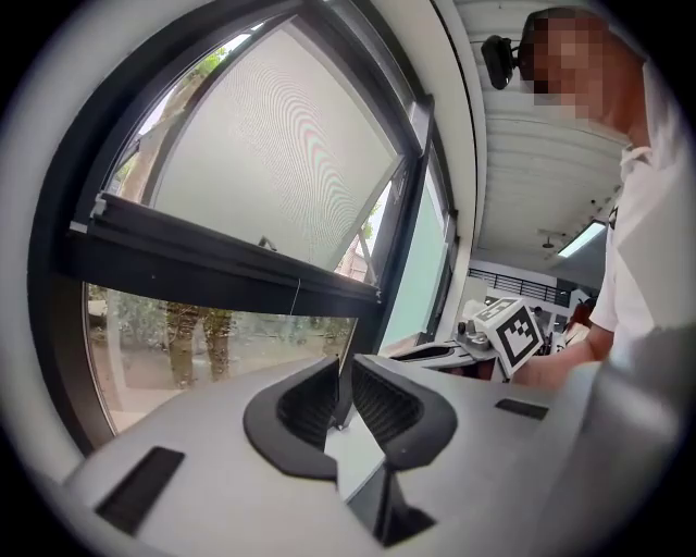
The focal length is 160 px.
closer one? the pale roller blind near x=272, y=143 / the point at x=476, y=264
the pale roller blind near x=272, y=143
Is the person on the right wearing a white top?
Yes, a white one.
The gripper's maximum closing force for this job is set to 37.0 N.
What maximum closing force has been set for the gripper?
The maximum closing force is set to 37.0 N.
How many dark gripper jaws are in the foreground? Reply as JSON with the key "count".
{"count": 2}
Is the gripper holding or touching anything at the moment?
The gripper doesn't appear to be holding anything.
